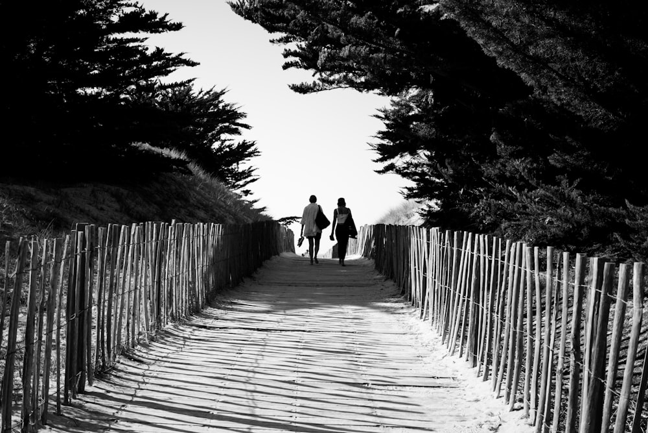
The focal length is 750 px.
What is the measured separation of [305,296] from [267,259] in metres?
8.36

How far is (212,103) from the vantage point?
3275 cm

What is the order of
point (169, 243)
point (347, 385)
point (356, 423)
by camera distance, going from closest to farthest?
point (356, 423) < point (347, 385) < point (169, 243)

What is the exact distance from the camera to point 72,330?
525 cm

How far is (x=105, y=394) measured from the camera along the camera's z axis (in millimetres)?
5539

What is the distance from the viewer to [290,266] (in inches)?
757

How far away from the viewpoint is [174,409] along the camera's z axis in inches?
203

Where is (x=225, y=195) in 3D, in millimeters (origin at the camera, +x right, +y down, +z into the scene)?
(-3470, -751, 26359)

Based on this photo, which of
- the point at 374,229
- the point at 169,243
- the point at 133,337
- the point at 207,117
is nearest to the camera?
the point at 133,337

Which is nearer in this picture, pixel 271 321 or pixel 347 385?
pixel 347 385

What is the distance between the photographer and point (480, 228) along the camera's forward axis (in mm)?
15062

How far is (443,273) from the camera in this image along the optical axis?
8.58 meters

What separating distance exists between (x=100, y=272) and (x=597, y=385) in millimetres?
3751

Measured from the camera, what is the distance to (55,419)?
4.89 m

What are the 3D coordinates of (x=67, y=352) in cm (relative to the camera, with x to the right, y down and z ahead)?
(-178, 95, 523)

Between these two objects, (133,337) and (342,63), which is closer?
(133,337)

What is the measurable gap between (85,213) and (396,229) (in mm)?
6483

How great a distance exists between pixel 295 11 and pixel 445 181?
6.54m

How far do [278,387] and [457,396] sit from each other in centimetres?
139

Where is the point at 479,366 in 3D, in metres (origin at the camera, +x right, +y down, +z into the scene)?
(1.34, 1.28, 6.44)

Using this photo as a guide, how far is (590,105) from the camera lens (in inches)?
393

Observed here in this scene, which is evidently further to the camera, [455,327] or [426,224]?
[426,224]

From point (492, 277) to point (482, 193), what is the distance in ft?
26.8
